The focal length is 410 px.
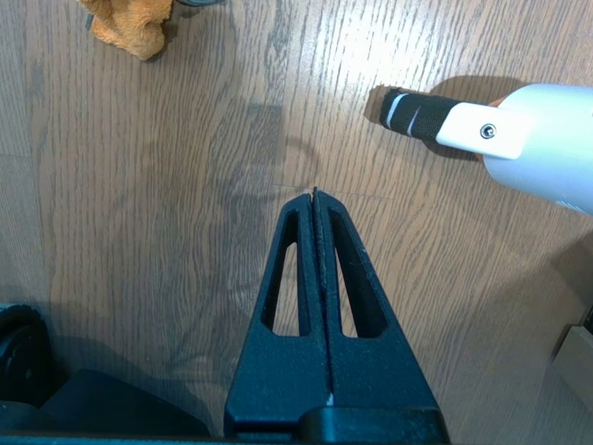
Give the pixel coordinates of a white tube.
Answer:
(583, 152)

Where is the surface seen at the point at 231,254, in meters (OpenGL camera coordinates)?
(-0.074, -0.034, -0.446)

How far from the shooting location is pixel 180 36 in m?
0.366

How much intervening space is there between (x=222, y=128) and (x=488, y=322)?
37.5 cm

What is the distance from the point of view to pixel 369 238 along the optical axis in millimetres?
442

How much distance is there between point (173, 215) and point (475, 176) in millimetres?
316

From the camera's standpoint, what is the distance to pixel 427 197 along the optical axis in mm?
427

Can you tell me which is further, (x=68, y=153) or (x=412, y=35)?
(x=68, y=153)

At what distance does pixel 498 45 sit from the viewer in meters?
0.377

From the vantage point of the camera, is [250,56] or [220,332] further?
[220,332]

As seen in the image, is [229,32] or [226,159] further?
[226,159]

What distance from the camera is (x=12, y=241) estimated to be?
0.441m

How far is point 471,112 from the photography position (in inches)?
11.16

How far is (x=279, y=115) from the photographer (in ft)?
1.290

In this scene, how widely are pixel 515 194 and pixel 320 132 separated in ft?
0.704

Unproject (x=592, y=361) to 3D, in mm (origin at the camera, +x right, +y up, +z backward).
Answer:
(325, -153, -461)

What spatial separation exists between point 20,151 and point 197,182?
0.606 ft

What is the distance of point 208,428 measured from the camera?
0.540m
